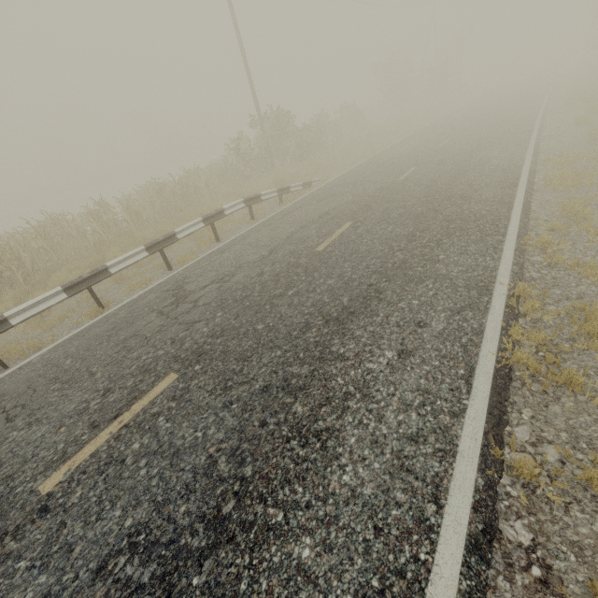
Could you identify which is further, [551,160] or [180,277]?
[551,160]

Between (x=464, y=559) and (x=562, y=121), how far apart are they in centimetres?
2030

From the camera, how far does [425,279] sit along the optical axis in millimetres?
5102

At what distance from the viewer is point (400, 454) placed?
2795 mm

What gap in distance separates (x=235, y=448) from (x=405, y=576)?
1776 mm

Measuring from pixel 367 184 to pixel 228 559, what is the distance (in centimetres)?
1127

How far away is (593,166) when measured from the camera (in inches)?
330

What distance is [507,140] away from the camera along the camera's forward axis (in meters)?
12.7

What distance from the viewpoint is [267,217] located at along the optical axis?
35.1 ft

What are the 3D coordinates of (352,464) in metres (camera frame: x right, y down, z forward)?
(0.50, 1.54, 2.79)

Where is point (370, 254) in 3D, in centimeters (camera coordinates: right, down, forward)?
(149, -92, 623)

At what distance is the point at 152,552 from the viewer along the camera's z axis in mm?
2479

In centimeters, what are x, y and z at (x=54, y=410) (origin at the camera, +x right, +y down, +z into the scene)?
(-343, 157, 420)

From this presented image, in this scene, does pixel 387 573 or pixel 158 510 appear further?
pixel 158 510

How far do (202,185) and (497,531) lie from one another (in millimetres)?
17017

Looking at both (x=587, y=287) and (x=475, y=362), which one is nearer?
(x=475, y=362)

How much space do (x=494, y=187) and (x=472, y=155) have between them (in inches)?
172

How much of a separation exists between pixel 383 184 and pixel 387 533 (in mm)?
10460

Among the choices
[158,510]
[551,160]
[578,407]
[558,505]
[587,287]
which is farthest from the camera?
[551,160]

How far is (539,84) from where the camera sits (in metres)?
31.5

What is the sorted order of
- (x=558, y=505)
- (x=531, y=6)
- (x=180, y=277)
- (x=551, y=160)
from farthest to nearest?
(x=531, y=6) → (x=551, y=160) → (x=180, y=277) → (x=558, y=505)
